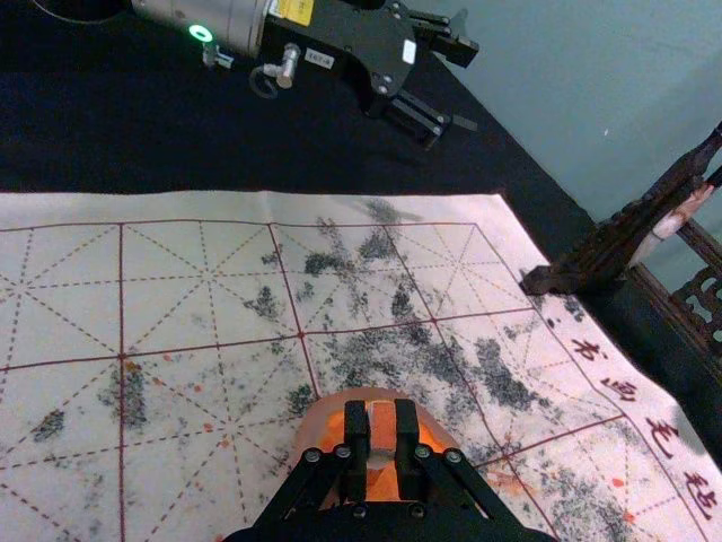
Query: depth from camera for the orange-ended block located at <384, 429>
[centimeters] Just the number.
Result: 15.4
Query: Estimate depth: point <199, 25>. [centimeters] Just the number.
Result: 26.8
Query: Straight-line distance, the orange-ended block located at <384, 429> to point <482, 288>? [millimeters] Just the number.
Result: 221
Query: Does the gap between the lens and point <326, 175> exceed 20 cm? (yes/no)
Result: yes
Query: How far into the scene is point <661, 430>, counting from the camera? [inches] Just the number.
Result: 11.4
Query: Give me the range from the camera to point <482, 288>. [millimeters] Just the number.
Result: 352
